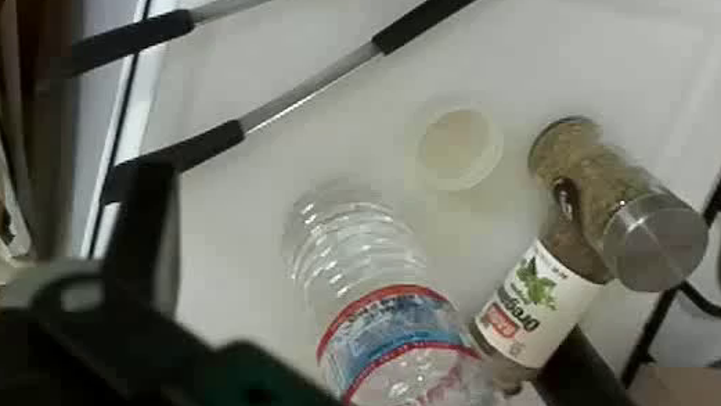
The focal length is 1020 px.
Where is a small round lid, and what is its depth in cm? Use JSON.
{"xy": [658, 233], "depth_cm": 43.6}
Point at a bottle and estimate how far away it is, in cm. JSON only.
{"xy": [399, 362], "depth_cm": 37.6}
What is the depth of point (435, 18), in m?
0.463
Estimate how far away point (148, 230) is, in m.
0.132
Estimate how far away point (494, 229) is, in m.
0.533
